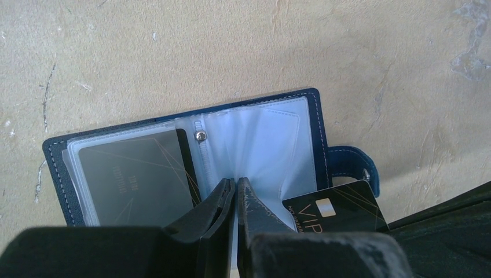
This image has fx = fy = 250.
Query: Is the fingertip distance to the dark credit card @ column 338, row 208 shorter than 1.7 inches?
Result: No
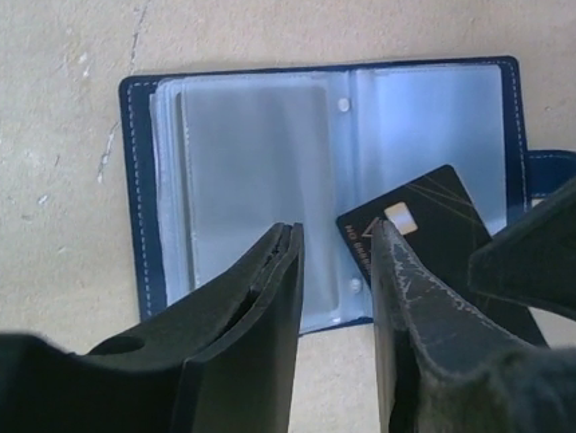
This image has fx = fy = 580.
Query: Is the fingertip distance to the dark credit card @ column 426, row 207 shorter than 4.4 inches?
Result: Yes
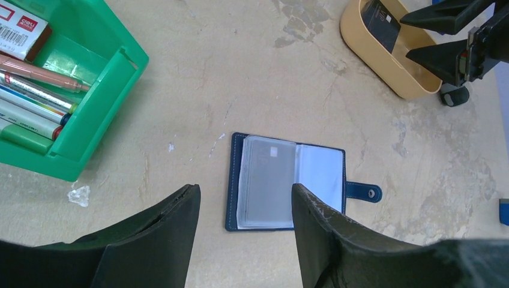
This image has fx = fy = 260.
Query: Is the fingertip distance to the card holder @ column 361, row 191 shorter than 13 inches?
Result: Yes
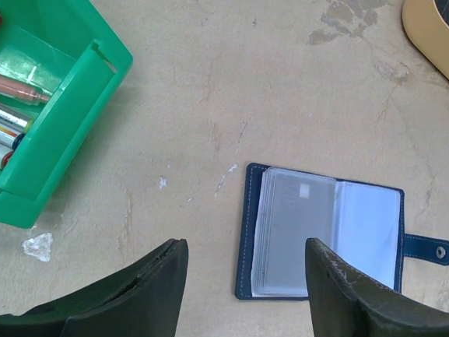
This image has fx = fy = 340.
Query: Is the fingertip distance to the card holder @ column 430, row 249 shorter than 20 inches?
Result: Yes
